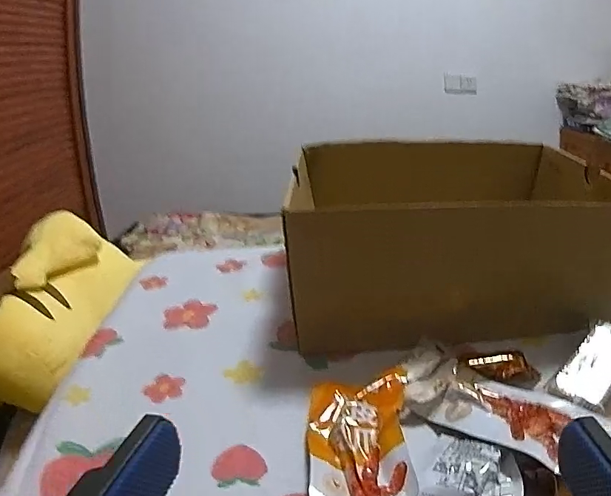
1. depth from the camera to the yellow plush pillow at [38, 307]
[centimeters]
The camera is 57.5 cm from the yellow plush pillow at [38, 307].
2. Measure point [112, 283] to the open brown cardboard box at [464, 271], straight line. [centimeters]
~61.7 cm
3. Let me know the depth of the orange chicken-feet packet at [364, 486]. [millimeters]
It's 215 mm away.
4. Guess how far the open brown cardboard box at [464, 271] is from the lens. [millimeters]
It's 318 mm away.
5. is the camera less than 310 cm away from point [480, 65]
yes
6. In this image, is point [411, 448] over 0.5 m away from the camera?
no
